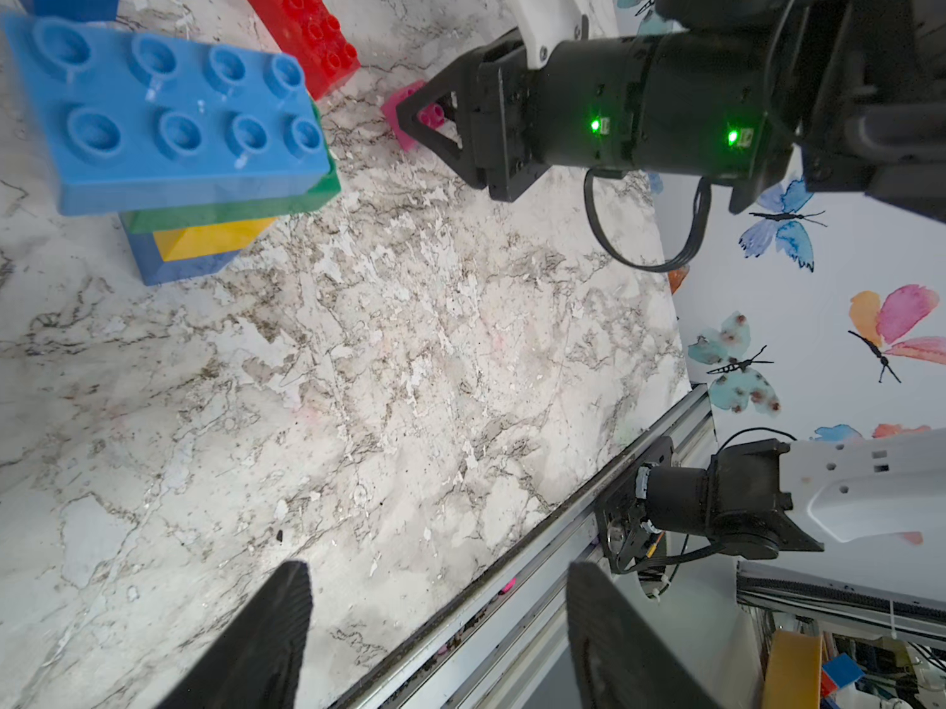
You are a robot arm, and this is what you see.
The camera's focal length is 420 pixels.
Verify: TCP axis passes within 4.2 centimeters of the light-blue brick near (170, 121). No
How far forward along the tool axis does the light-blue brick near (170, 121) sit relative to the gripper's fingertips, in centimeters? Roughly 4.4 centimeters
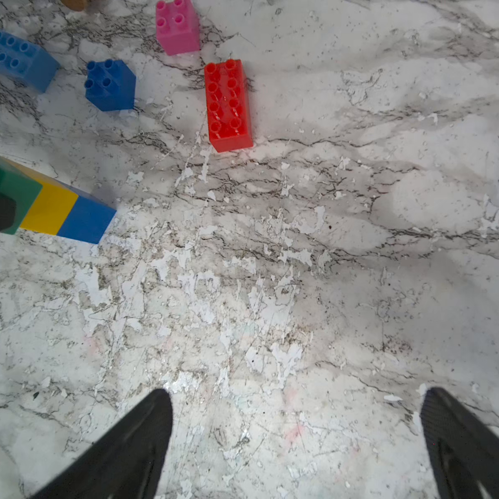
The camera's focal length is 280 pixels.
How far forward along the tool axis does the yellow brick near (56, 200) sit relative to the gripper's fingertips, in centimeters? Roughly 12.1 centimeters
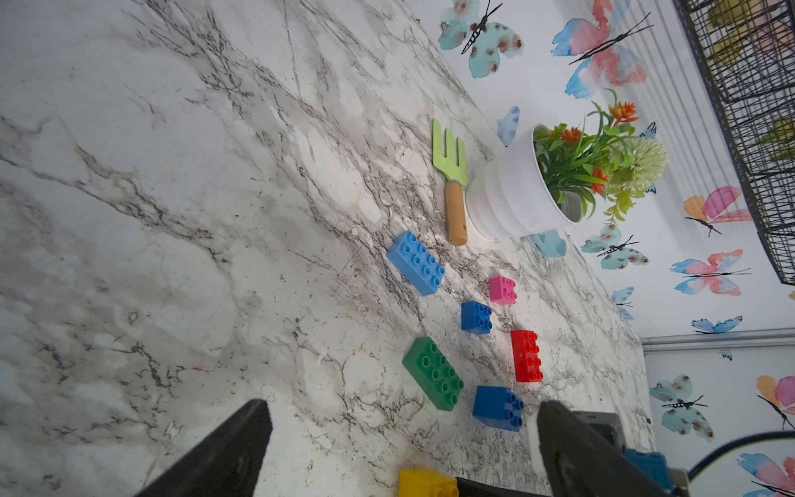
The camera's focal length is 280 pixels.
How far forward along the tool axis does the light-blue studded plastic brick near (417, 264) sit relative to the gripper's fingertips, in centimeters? Roughly 19.2 centimeters
